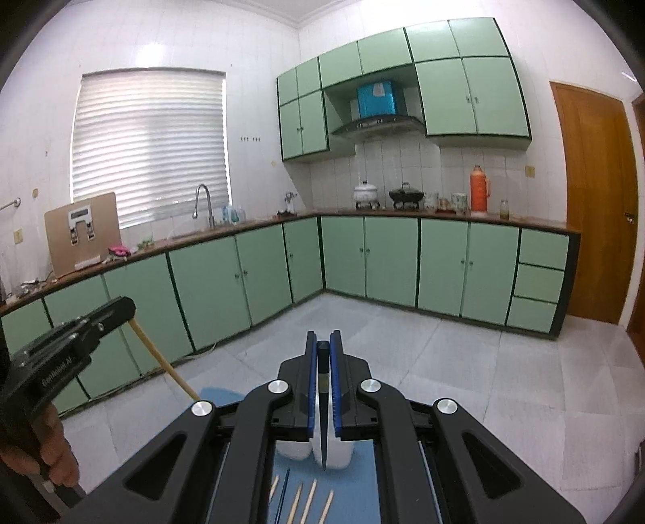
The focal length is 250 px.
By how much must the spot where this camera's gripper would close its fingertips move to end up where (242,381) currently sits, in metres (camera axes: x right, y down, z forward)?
(-0.462, 0.570, 1.141)

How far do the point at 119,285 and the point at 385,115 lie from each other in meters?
2.132

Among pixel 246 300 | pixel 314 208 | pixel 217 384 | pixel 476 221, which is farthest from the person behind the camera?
pixel 314 208

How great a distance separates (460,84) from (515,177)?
2.832 ft

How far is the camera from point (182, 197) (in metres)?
1.717

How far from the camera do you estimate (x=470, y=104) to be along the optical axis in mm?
1159

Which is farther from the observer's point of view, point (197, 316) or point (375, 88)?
point (375, 88)

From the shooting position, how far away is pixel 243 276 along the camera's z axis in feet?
5.504

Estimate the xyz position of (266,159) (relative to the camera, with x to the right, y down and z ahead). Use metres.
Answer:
(-0.576, -1.178, 2.283)

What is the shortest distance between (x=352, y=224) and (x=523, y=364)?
1.665 m

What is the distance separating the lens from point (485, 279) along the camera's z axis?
141.7cm

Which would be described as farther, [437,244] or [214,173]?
[214,173]

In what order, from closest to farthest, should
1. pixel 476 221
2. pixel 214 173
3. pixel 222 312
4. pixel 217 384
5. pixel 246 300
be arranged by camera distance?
pixel 217 384
pixel 476 221
pixel 222 312
pixel 246 300
pixel 214 173

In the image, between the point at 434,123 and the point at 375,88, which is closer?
the point at 434,123

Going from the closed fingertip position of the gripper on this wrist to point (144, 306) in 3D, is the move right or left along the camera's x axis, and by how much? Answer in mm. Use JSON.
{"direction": "left", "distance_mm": 1041}

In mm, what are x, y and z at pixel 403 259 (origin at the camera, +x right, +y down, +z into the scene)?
(608, -117, 1805)

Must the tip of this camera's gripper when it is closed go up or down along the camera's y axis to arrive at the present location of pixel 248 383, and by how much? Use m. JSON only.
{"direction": "down", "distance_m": 0.574}

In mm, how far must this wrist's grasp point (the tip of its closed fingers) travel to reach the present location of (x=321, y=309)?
1986

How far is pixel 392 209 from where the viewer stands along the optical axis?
75.71 inches

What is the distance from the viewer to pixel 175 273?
1307 millimetres

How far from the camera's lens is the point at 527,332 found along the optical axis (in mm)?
1269

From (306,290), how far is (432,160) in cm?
165.7

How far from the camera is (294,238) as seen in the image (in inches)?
80.39

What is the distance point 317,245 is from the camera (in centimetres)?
227.0

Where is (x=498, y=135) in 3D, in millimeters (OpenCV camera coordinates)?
(1162, -921, 1129)

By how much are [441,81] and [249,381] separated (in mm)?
2347

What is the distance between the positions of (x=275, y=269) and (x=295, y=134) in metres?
1.418
